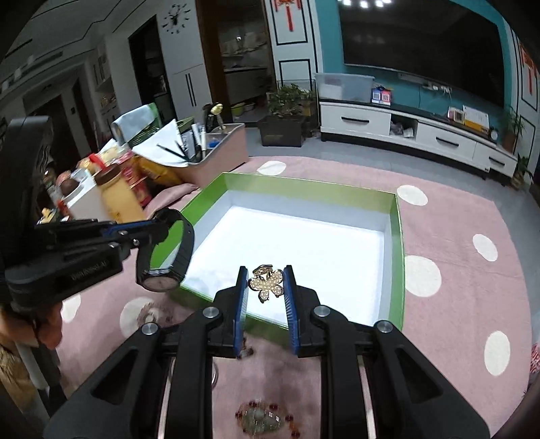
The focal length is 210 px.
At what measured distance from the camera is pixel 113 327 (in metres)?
0.21

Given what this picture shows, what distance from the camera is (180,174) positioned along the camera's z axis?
45.2 centimetres

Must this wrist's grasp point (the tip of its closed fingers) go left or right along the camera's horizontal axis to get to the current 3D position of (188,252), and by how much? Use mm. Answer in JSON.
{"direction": "left", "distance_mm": 63}

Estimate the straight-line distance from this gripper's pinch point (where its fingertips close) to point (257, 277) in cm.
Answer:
1.2

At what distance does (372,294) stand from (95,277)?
0.27 m

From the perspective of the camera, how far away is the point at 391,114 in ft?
4.21

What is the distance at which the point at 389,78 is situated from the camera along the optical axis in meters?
1.30

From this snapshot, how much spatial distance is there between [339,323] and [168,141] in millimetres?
554

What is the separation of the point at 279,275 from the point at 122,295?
28.6cm

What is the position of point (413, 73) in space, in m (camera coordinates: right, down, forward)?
(1.256, -1.252, 1.108)

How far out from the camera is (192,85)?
226.0cm

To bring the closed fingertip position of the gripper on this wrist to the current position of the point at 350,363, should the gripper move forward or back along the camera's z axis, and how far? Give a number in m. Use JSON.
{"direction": "back", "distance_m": 0.081}

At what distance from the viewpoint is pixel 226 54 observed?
3005 mm

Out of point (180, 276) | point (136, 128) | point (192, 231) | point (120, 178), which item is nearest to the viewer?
point (180, 276)

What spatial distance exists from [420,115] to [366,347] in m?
1.82

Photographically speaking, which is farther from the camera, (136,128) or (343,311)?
(136,128)

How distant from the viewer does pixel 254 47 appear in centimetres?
295.6

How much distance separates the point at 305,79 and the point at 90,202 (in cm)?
203.4

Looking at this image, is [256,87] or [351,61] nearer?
[351,61]

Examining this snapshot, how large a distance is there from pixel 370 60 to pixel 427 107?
2.218 feet

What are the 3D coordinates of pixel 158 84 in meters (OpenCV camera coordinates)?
(-2.142, -2.646, 3.050)

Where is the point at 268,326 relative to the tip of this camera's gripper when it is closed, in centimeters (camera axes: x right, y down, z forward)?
(0.0, 5.1, 2.4)

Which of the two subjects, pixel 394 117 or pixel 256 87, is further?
pixel 256 87

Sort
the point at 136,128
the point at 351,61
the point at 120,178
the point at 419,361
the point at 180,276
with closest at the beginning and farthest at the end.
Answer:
the point at 419,361
the point at 180,276
the point at 120,178
the point at 136,128
the point at 351,61

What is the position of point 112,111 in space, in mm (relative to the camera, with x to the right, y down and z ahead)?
(-2827, -1967, 2626)

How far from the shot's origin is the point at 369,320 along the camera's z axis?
0.633 ft

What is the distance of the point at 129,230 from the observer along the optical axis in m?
0.14
